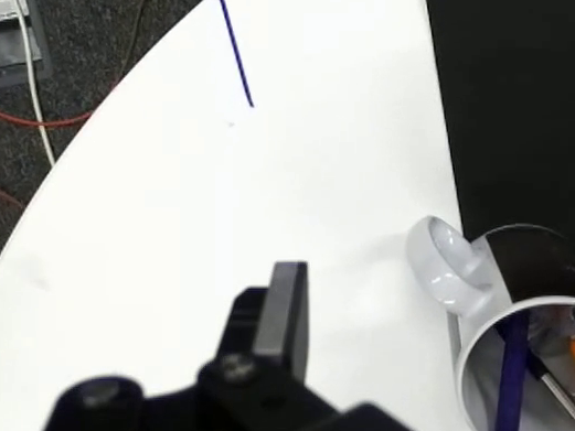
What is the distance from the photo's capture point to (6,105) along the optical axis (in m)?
1.217

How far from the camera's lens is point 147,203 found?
1.457 ft

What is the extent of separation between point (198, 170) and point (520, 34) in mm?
192

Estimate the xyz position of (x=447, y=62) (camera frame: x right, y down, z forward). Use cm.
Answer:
(8.5, -8.2, 39.3)

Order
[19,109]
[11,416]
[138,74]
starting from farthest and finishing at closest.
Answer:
[19,109] → [11,416] → [138,74]

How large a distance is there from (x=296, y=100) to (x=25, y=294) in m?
0.205

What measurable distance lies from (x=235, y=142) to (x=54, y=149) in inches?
34.43

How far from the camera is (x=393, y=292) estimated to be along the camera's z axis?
44.2 cm

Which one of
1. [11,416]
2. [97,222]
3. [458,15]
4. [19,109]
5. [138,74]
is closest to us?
[458,15]

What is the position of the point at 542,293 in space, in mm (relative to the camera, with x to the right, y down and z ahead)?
(115, 35, 330)

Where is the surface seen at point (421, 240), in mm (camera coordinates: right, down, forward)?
(66, 12, 367)

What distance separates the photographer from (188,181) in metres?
0.436

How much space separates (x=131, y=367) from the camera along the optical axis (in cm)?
48.1

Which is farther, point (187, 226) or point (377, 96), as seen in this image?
point (187, 226)

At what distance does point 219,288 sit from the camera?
455mm

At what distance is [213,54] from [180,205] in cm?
8.9

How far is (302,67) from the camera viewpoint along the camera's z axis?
40.6cm

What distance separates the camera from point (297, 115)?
0.415 m

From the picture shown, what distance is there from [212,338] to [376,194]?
0.447 feet

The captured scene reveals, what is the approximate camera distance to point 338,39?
398mm

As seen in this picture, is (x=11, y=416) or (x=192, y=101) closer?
(x=192, y=101)

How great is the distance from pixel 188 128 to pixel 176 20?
30.03 inches

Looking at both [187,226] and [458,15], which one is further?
[187,226]
